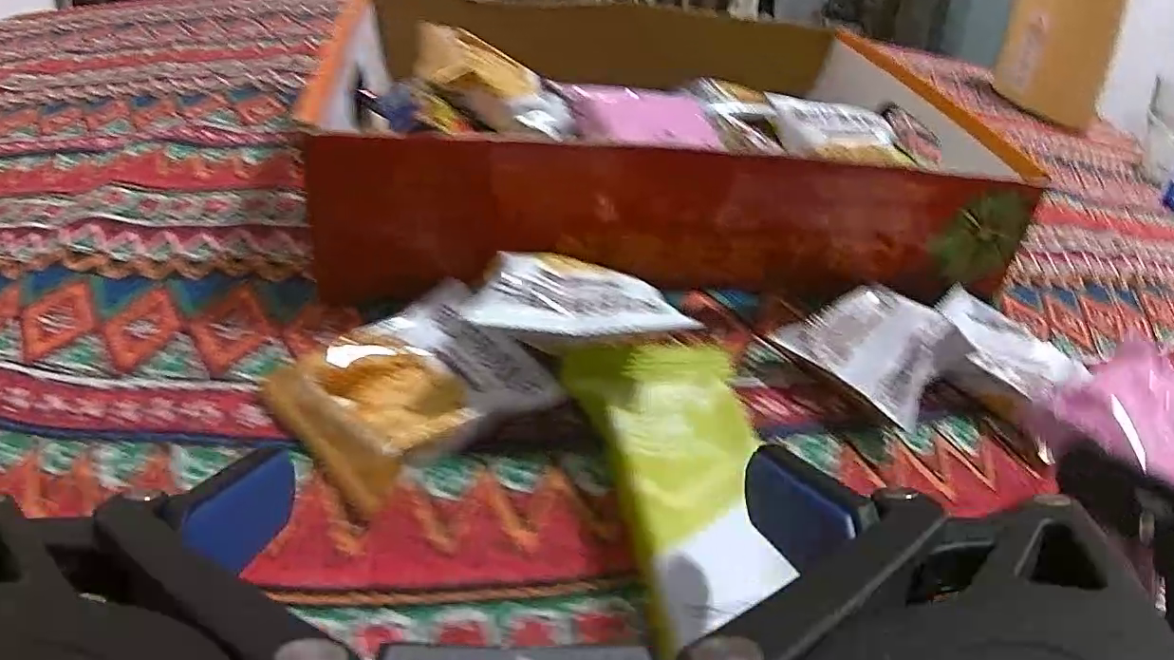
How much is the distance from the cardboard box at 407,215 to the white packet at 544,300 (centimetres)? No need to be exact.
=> 6 centimetres
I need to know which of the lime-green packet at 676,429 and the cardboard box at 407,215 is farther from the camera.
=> The cardboard box
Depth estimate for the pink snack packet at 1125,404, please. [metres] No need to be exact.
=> 0.14 metres
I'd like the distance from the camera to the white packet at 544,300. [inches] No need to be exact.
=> 8 inches
